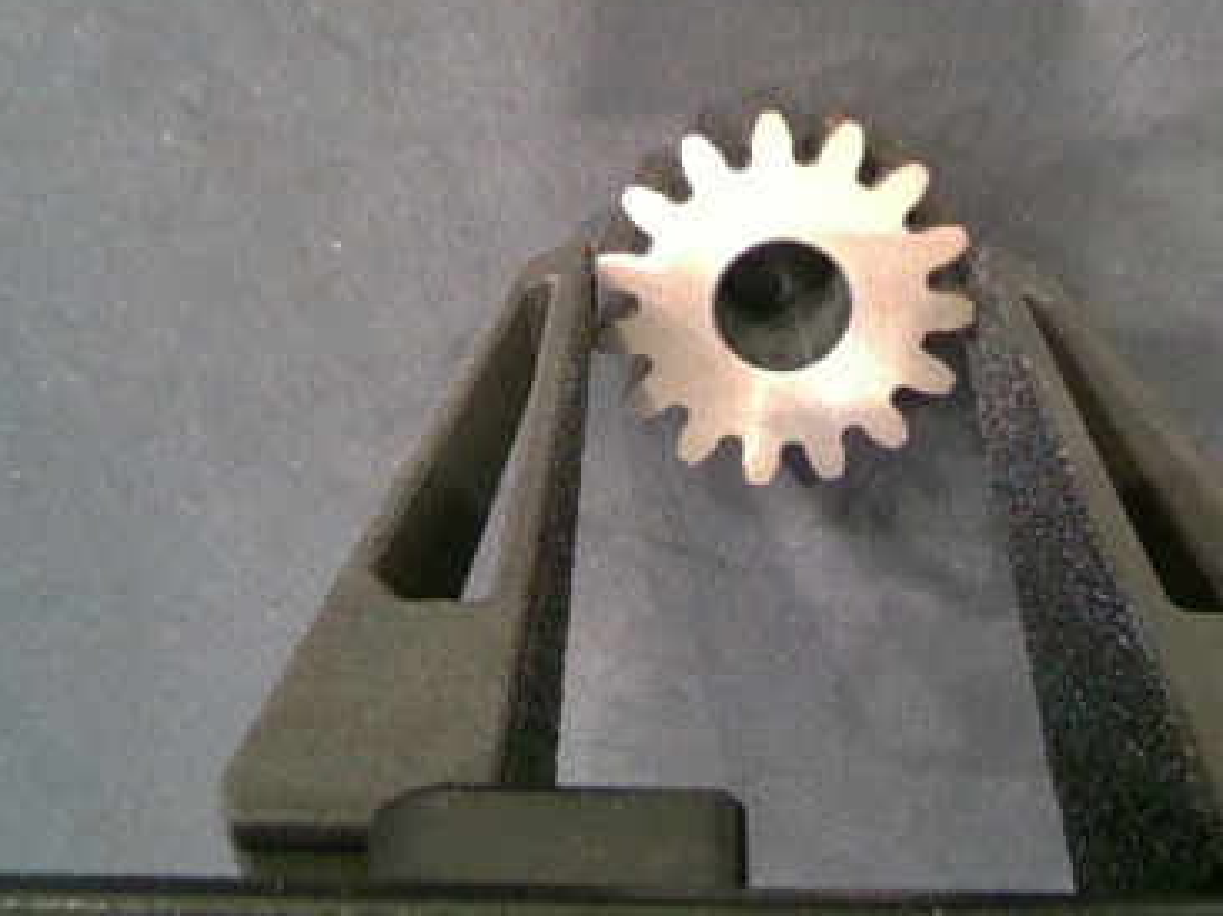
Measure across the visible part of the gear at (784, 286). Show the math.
Physical size ≈ 3.9 cm
Opposite edges: (768, 111), (800, 447)
Apparent size = √((800 − 768)² + (447 − 111)²) = 338 px
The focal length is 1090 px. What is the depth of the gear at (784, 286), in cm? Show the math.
Depth = focal length × physical size / apparent size = 1090 × 3.9 / 338 = 12.6 cm
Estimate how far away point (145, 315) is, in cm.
15.2
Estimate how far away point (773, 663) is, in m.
0.163
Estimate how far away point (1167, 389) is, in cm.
14.5
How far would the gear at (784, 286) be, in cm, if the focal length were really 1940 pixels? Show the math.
Depth = focal length × physical size / apparent size = 1940 × 3.9 / 338 = 22.4 cm
